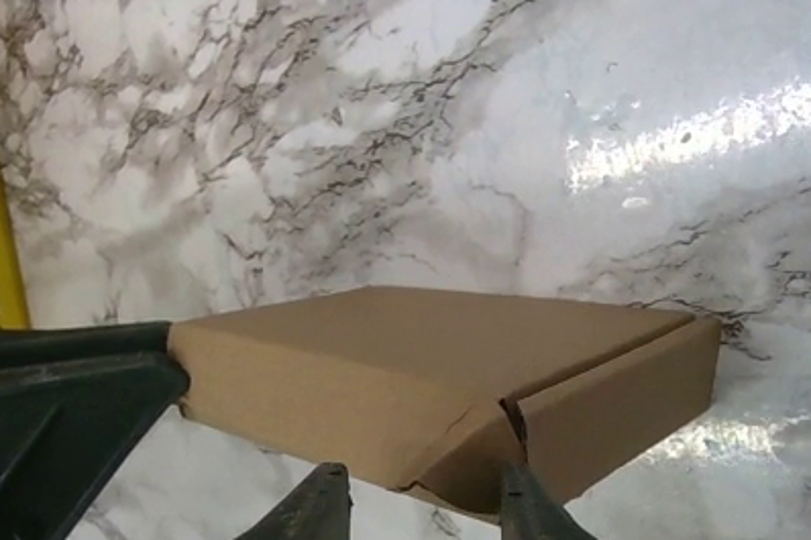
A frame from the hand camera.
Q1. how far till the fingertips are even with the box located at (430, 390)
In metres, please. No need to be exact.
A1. 0.02

